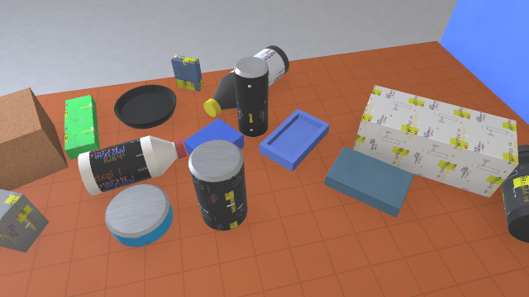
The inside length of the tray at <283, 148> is 9.5 centimetres.
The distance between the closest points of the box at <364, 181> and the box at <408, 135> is 1.1 centimetres.
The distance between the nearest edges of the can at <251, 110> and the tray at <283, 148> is 1.8 centimetres.
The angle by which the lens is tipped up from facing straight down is 42°.
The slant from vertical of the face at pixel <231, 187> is 0°.
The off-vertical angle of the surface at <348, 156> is 90°.
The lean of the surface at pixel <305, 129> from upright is 90°.
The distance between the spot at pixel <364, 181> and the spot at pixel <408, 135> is 9.3 centimetres.
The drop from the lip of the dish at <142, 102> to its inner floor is 1.5 centimetres.
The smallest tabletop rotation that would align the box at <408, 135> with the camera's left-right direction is 25°.
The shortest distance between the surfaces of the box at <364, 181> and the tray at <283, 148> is 4.6 centimetres.
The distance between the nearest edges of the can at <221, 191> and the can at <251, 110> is 11.9 centimetres.
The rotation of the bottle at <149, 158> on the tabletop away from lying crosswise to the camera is 22°.
